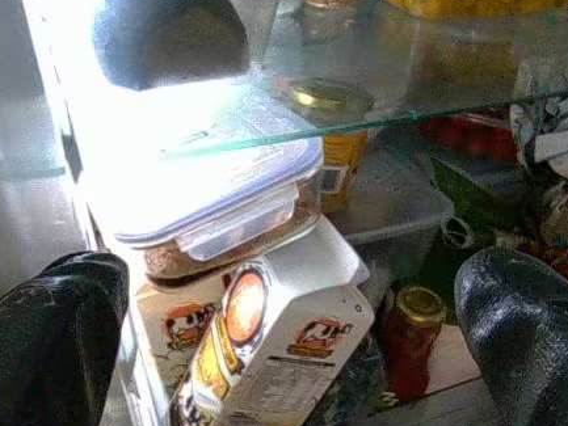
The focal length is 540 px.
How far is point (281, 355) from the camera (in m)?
0.336
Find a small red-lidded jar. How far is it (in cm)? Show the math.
Position in the image: (417, 313)
Opposite edges: (380, 336), (431, 349)
Span in the image = √((431 - 380)² + (349 - 336)²) = 53 px
True span ≈ 4.0 cm
Depth = focal length × true span / span in the image = 540 × 4.0 / 53 = 40.8 cm
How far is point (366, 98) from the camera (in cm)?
25.7
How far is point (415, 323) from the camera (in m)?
0.391
